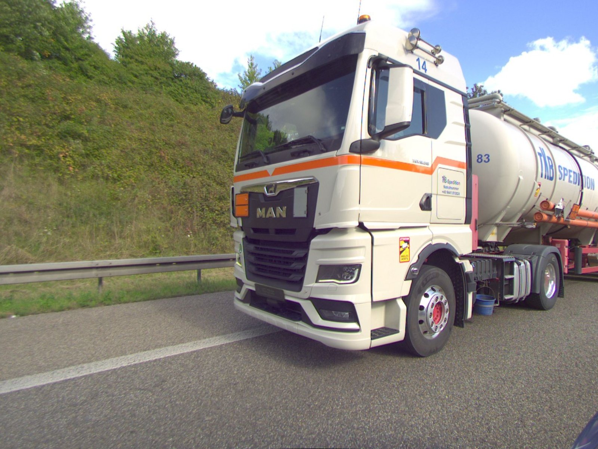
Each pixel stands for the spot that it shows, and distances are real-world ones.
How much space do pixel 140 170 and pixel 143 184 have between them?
93 centimetres

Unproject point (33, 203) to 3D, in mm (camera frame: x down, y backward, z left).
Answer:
(-592, -11316, 7776)

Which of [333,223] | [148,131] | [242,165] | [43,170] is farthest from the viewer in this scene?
[148,131]

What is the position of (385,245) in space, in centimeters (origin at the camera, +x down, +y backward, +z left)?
(19, -356, -84)

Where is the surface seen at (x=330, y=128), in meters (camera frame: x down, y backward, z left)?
(-0.87, -3.48, -0.31)

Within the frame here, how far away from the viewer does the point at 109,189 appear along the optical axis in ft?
44.4

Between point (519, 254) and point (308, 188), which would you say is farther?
point (519, 254)

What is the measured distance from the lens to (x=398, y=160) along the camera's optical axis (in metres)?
3.68

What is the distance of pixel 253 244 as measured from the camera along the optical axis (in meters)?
4.75

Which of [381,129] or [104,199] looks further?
[104,199]

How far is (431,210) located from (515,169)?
9.14 ft

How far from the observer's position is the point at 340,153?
11.5 ft

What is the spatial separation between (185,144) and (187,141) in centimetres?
79

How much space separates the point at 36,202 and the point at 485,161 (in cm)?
1230

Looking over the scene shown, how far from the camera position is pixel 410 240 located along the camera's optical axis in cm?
376

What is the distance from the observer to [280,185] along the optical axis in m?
4.26

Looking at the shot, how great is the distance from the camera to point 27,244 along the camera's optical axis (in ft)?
32.5

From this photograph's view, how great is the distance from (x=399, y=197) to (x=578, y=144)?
8056mm

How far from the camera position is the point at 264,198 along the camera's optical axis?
182 inches

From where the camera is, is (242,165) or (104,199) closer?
(242,165)

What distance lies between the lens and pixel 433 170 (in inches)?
159

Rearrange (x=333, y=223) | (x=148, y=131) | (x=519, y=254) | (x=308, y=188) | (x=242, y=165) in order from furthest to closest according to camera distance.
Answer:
(x=148, y=131) → (x=519, y=254) → (x=242, y=165) → (x=308, y=188) → (x=333, y=223)

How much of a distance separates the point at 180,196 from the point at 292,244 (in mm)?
10274
